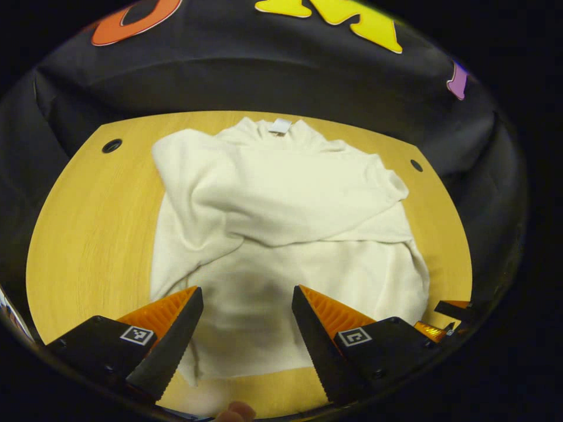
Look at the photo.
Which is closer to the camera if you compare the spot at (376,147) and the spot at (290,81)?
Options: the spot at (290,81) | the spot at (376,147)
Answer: the spot at (290,81)
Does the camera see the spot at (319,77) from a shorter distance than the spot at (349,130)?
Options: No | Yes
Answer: Yes
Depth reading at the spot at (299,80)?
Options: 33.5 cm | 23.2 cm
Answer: 33.5 cm
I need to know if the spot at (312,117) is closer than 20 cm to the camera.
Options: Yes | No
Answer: No
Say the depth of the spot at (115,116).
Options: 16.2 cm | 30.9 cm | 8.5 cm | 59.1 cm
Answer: 30.9 cm
